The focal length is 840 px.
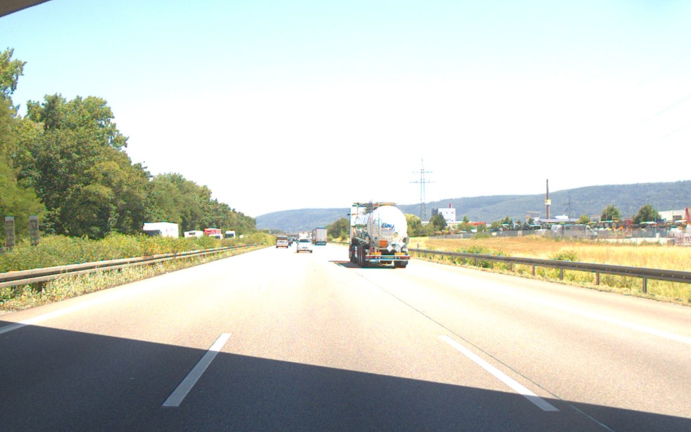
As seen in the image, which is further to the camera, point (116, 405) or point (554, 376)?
point (554, 376)

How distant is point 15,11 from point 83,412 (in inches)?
324

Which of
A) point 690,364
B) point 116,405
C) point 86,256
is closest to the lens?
point 116,405

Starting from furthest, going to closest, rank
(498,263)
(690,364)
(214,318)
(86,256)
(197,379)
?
(498,263)
(86,256)
(214,318)
(690,364)
(197,379)

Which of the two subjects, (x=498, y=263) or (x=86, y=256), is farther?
(x=498, y=263)

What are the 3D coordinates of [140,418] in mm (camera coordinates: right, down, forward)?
(-1713, 1616, 6930)

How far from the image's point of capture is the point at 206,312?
1684cm

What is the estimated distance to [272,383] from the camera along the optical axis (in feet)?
28.6

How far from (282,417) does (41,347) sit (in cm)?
543

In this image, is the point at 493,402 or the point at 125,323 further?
the point at 125,323

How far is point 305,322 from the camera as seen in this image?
15.1m

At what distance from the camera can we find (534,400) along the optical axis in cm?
801

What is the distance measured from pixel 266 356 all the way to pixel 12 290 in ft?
33.6

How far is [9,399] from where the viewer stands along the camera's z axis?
771 centimetres

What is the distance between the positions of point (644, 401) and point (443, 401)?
1946 mm

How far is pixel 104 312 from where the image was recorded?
653 inches

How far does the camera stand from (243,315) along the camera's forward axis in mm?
16367

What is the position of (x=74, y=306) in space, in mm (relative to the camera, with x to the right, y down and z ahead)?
(-5834, 1859, 17863)

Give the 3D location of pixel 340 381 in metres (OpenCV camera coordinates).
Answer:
(-0.05, 1.67, 8.84)

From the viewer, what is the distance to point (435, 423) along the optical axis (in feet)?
22.6

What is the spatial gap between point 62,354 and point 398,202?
3525 cm

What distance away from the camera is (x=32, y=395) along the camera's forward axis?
25.8 feet

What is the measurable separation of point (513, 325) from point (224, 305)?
6.65 meters
